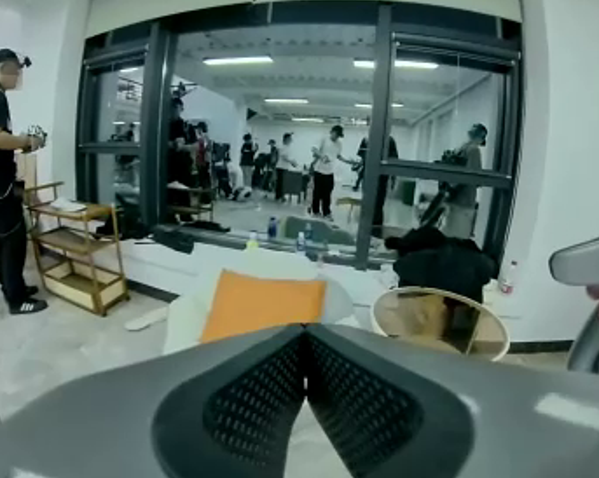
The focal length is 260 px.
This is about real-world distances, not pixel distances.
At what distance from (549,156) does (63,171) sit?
11.757 ft

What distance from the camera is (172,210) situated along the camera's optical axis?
215.5cm

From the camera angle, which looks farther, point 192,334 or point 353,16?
point 353,16

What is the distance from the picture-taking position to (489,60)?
3.823 feet

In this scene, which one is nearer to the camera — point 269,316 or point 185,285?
point 269,316

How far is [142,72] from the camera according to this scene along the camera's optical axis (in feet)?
5.858

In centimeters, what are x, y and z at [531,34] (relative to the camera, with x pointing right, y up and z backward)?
(138.8, 117.2, -95.2)

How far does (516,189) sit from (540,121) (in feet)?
1.443

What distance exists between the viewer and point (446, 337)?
1.321m

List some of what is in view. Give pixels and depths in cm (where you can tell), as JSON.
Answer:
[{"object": "wooden trolley", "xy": [79, 257]}, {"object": "pillow", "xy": [262, 302], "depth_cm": 121.2}, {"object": "person", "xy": [2, 185]}]

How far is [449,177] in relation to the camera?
142.4 centimetres

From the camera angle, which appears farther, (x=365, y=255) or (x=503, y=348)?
(x=365, y=255)

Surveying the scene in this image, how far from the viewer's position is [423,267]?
1374 mm

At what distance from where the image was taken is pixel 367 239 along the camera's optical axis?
1602 mm

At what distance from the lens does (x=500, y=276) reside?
1.416m

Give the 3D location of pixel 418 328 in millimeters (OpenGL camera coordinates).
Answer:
(634, -500, -1340)

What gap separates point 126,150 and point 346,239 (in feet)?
6.493

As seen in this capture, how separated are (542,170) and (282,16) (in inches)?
78.87
